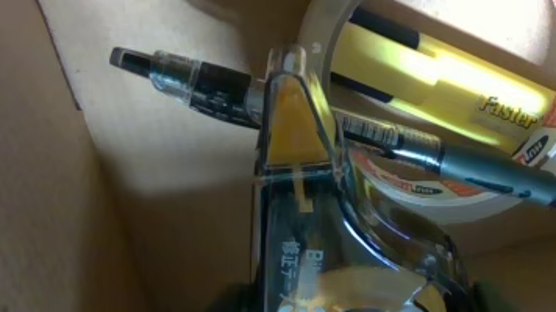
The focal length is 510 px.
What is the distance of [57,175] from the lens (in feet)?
0.50

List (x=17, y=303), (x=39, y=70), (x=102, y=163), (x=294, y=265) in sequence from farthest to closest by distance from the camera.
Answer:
(x=102, y=163)
(x=39, y=70)
(x=17, y=303)
(x=294, y=265)

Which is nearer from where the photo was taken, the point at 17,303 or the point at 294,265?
the point at 294,265

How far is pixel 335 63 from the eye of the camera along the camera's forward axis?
14.6 centimetres

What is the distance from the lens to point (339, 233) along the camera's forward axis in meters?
0.08

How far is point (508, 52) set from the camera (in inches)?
6.20

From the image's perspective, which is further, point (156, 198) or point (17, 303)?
point (156, 198)

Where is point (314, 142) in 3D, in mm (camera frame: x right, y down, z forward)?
(6, -2, 85)

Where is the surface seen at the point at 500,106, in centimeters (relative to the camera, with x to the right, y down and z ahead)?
(7.1, -1.6, 15.2)

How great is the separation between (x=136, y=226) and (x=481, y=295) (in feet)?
0.44

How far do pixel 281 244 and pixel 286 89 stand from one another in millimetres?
27

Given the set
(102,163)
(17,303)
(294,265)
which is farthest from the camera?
(102,163)

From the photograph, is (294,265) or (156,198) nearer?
(294,265)

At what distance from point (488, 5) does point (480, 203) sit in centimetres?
6.4

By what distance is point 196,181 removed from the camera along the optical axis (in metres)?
0.18

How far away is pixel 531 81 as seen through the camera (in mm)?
153

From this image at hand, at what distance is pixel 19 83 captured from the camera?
0.463 feet

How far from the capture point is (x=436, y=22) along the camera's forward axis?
0.505ft

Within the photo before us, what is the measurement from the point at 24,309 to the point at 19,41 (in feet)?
0.23

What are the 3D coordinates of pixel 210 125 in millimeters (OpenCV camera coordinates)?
(-22, -10, 172)

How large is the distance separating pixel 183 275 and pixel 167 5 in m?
0.10

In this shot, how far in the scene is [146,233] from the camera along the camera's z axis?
0.622 ft
